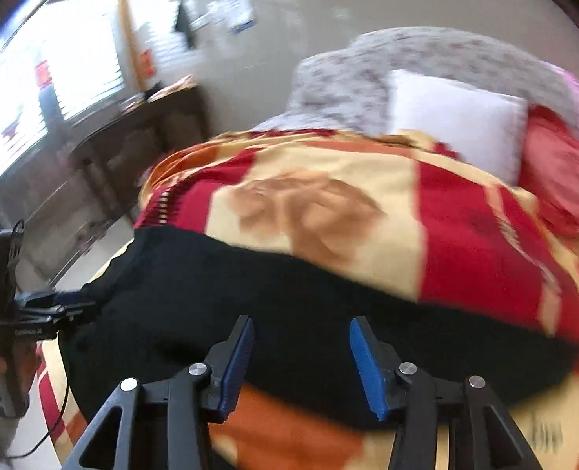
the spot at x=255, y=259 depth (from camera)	0.217 m
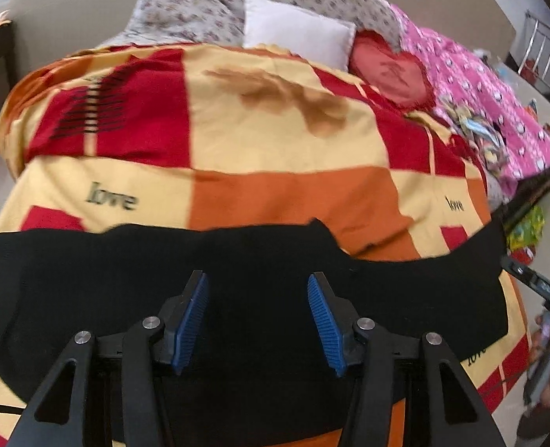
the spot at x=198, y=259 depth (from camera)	0.147 m
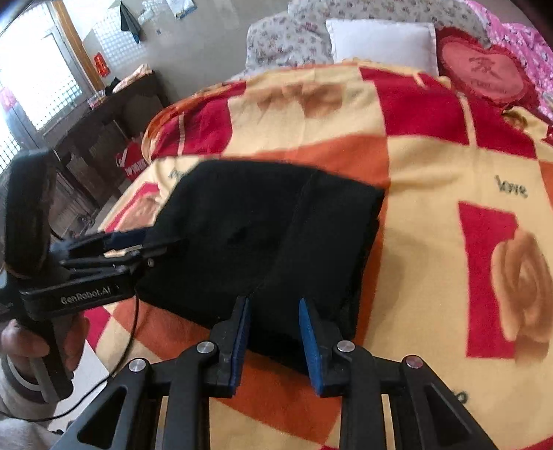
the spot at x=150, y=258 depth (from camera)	0.142 m
